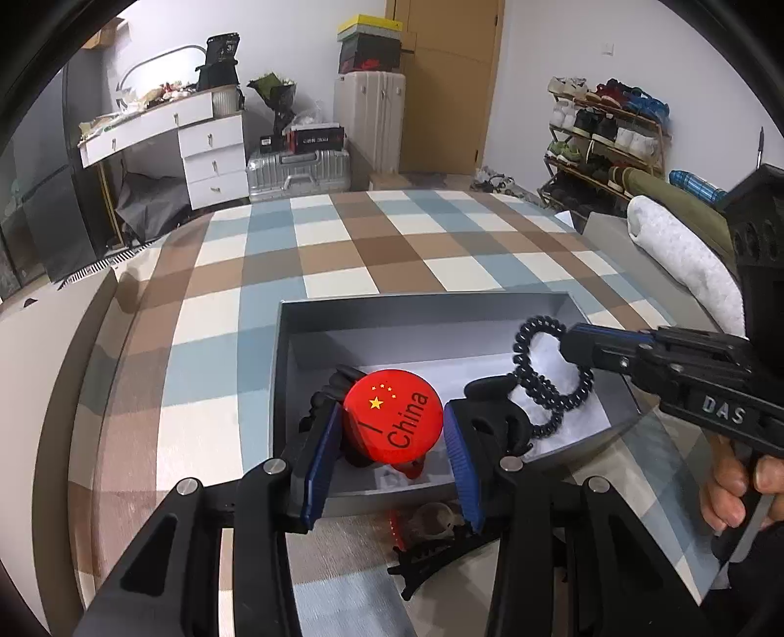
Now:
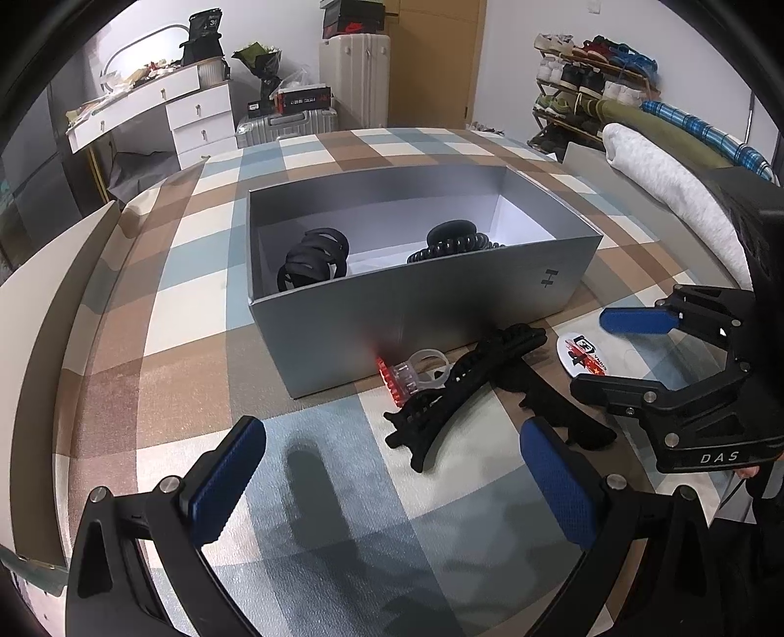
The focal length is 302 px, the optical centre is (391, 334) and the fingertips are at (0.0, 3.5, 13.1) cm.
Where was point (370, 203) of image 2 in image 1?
[406, 325]
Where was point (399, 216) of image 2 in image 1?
[435, 339]
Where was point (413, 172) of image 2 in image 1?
[458, 300]
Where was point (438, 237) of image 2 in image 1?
[479, 393]
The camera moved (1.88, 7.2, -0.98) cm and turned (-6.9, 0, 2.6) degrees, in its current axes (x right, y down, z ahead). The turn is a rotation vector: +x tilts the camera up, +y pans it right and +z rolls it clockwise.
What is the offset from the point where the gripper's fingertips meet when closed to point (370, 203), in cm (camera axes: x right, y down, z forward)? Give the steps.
Match in image 1: (406, 325)
Lens distortion: too large to triangulate
Depth by eye: about 17.9 cm
Right of the camera: about -1.3 cm
Down from the camera: about -8.4 cm
Offset = (right, down, depth) - fingertips = (-1.3, -8.4, 17.9) - (0.0, 3.5, 13.1) = (-1.3, -11.9, 4.8) cm
If I closed now, would that point be between the fingertips? no
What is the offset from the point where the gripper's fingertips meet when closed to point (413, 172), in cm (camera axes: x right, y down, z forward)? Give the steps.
Match in image 1: (458, 300)
Lens distortion: too large to triangulate
Depth by eye: about 17.2 cm
Right of the camera: about 1.4 cm
Down from the camera: about -10.3 cm
Offset = (right, down, depth) - fingertips = (1.4, -10.3, 17.2) - (0.0, 3.5, 13.1) = (1.4, -13.8, 4.1) cm
If I closed now, would that point be between the fingertips? no
